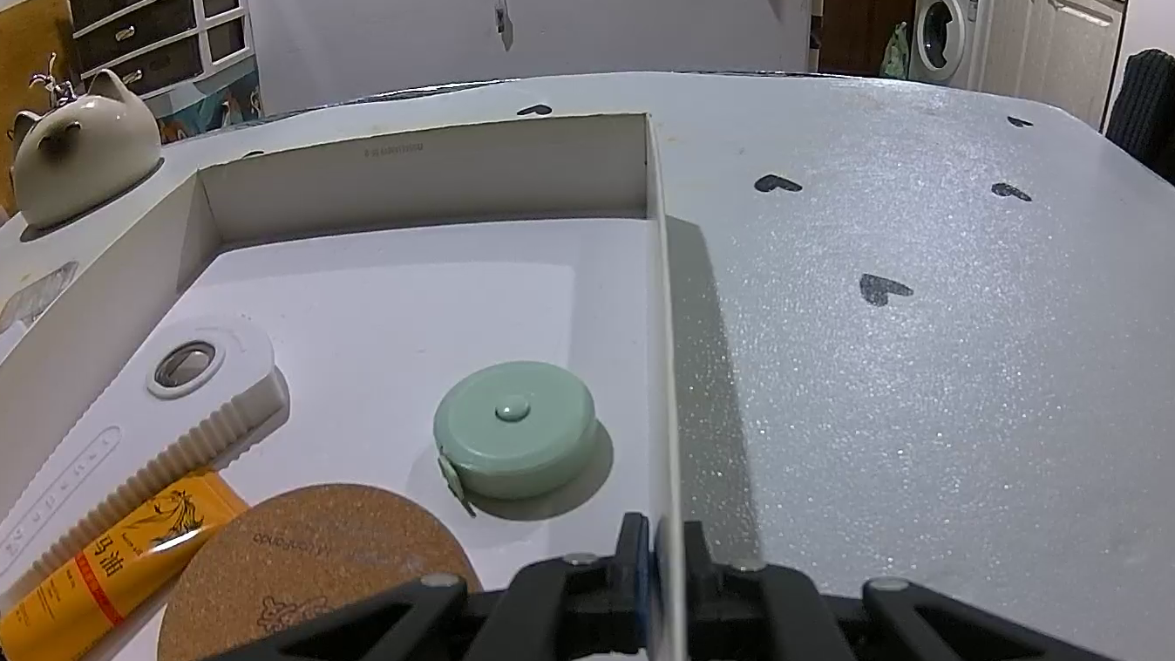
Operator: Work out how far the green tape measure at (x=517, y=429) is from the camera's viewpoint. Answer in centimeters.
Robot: 19.1 centimetres
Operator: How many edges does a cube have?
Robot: Twelve edges
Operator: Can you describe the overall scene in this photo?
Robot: A shallow white box sits on a pale, glossy table, holding a round green tape measure, a brown cork disc, an orange tube and a white plastic item with a ribbed edge. A black gripper is closed around the box's side wall. Behind the table are a cream animal-shaped object, some drawers and a front-loading washing machine.
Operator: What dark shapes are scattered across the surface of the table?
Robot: Dark heart shapes are scattered across it.
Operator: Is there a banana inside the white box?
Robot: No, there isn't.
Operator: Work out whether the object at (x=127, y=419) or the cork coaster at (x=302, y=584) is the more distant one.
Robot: the object at (x=127, y=419)
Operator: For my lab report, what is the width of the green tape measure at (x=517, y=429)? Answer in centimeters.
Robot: 5.0 centimetres
